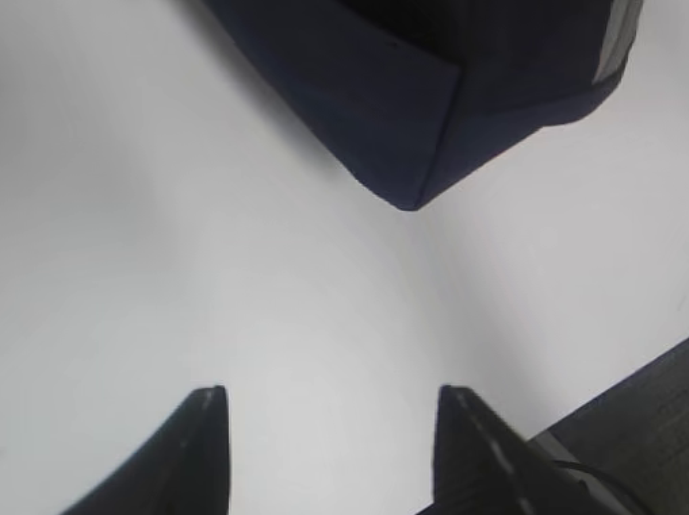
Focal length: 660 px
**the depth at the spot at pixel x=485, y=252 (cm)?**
Approx. 42.7 cm.

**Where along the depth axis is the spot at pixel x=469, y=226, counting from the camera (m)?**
Approx. 0.423 m.

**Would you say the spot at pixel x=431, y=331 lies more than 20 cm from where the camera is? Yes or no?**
Yes.

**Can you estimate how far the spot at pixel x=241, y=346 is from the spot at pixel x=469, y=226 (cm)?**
Approx. 16.0 cm.

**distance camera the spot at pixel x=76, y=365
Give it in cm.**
Approx. 36.2 cm.

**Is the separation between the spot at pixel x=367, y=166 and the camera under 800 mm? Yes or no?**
Yes.

